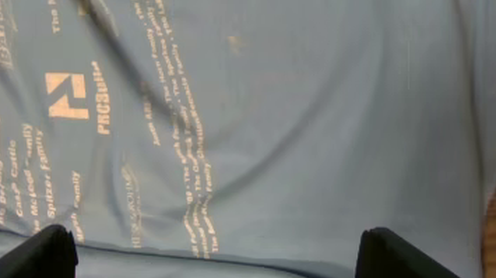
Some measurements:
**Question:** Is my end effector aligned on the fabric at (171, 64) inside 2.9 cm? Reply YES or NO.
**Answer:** NO

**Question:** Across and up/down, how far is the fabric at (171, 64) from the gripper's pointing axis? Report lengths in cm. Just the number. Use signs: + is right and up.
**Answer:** [-3, -5]

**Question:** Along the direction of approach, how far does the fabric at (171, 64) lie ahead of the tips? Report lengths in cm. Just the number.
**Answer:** 23

